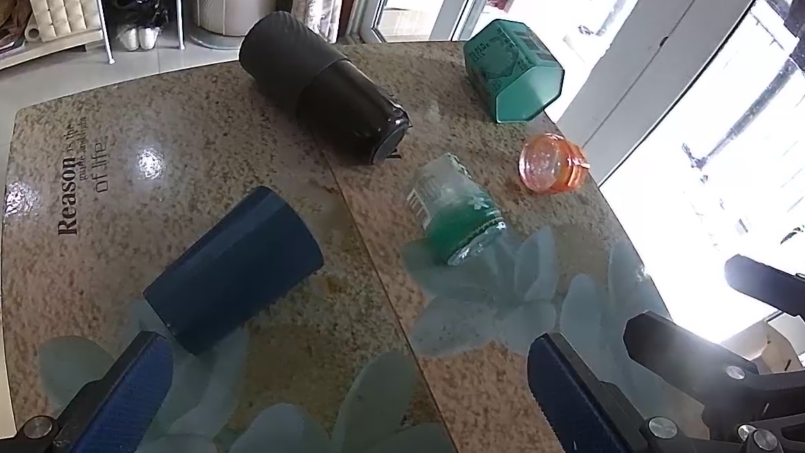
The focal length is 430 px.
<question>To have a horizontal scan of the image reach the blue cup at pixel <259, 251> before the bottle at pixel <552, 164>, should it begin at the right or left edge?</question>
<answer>left</answer>
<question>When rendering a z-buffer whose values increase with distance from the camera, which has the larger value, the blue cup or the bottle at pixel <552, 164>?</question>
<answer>the bottle</answer>
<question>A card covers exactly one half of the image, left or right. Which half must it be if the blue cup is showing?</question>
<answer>right</answer>
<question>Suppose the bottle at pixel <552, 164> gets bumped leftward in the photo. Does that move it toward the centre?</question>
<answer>yes</answer>
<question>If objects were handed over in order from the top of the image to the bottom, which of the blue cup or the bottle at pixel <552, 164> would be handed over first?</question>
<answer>the bottle</answer>
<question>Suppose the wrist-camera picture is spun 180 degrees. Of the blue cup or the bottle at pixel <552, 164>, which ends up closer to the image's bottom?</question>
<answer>the bottle</answer>
